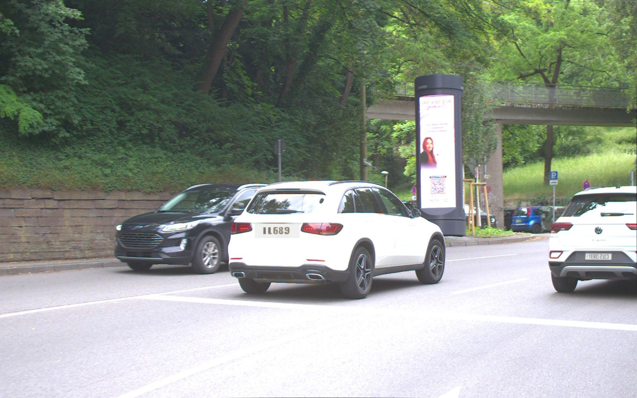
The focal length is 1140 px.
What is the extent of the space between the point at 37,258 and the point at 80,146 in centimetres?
351

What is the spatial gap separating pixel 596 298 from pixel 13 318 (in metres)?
8.09

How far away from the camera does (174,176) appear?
2791 centimetres

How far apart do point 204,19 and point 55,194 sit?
15.3 m

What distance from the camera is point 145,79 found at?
93.2ft

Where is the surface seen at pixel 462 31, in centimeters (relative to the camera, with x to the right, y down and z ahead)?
(446, -496, 3471)

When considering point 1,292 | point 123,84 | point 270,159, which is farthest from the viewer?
point 270,159

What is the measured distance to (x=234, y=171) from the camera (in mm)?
29601

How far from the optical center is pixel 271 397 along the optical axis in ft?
27.3

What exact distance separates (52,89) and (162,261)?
30.1 feet

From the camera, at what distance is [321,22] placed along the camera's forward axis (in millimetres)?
39599

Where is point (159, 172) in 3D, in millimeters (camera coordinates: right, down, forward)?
(-3820, -538, 27684)

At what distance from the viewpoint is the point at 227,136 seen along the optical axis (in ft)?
101

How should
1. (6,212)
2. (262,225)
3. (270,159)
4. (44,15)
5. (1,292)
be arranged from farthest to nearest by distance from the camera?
(270,159), (44,15), (6,212), (1,292), (262,225)

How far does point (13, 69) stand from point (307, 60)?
11336mm

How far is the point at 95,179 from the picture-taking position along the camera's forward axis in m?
25.9

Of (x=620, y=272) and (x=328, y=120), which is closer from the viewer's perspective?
(x=620, y=272)

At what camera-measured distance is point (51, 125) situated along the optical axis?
25376 millimetres

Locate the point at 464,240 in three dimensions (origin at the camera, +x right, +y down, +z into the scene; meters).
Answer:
(4.14, 1.28, 31.78)

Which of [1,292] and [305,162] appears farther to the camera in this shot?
[305,162]

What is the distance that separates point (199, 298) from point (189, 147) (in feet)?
46.2

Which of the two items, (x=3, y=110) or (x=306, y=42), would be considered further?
(x=306, y=42)

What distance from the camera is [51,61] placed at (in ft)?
82.3
